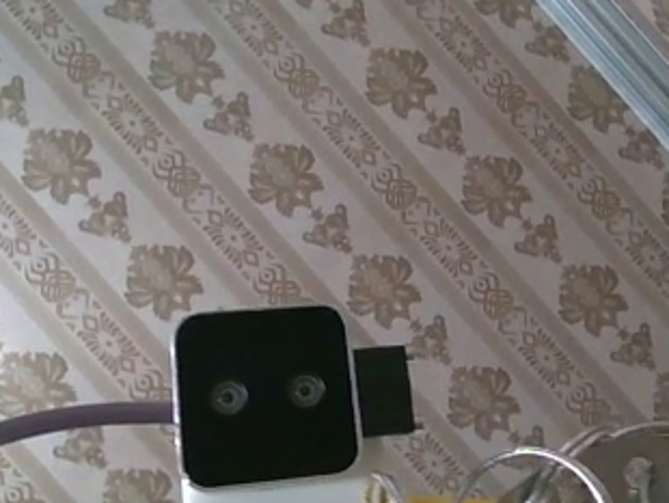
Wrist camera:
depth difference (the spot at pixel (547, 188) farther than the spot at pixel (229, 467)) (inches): 23
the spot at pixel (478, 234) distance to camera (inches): 31
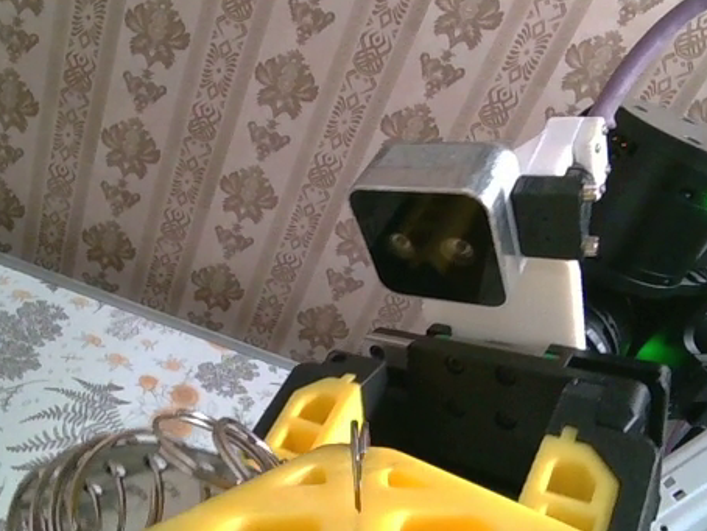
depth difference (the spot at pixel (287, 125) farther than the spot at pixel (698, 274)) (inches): 16
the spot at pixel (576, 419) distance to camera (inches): 6
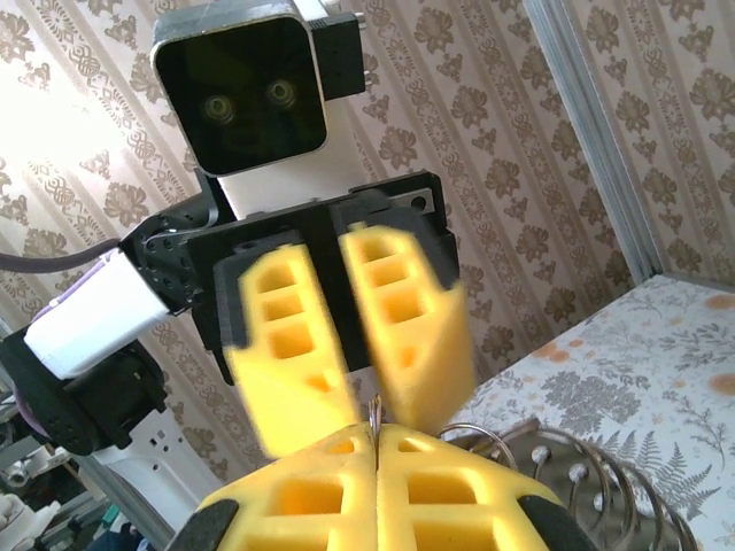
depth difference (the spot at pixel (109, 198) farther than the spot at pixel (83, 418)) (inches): 11
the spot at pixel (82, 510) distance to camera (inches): 45
